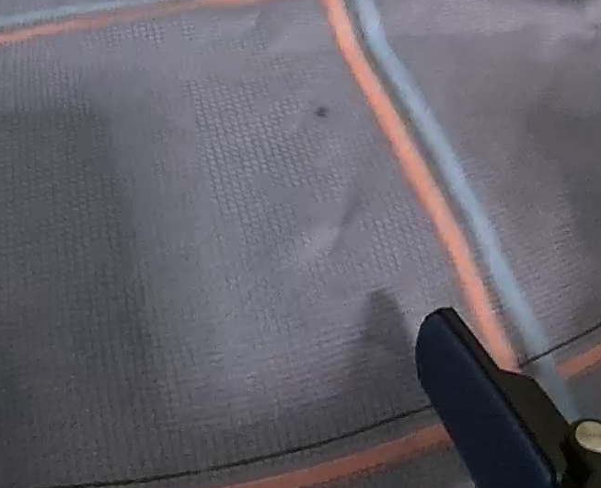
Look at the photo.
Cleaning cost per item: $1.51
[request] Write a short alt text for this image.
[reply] Gripper over grey striped fabric
[request] The spot at (504, 155) is how far from the point seen at (180, 169) (meters)? A rough figure will do. Return JSON.
[reply] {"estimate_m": 0.10}
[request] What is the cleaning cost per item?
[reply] $1.51
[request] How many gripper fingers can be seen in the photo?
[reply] One
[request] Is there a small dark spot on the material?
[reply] Yes
